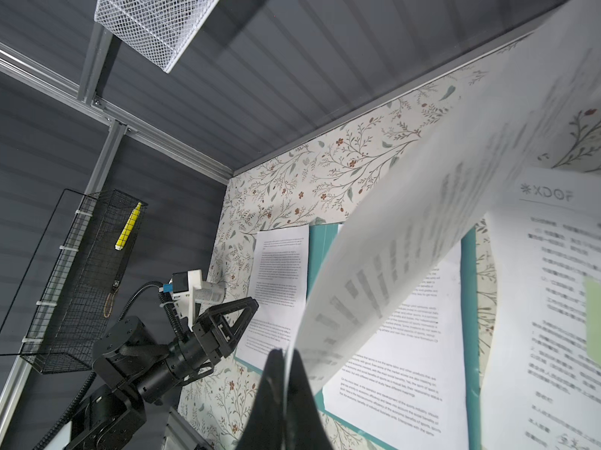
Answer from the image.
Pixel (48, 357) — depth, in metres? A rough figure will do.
0.55 metres.

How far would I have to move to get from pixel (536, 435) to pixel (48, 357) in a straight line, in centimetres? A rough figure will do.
87 centimetres.

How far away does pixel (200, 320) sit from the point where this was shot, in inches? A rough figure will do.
15 inches.

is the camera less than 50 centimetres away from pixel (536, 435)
Yep.

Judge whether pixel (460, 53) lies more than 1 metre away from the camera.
Nope.

